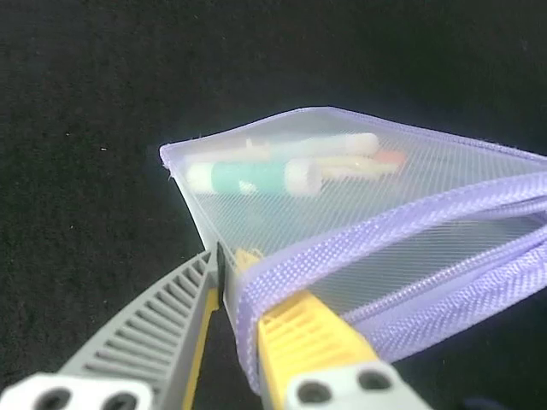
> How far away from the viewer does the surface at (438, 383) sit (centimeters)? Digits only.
31.3
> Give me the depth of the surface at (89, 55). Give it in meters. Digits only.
0.282
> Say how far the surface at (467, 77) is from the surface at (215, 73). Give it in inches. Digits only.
8.1
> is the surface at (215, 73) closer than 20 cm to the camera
No.
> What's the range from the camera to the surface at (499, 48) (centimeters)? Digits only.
32.5
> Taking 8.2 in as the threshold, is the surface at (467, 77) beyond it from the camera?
Yes.
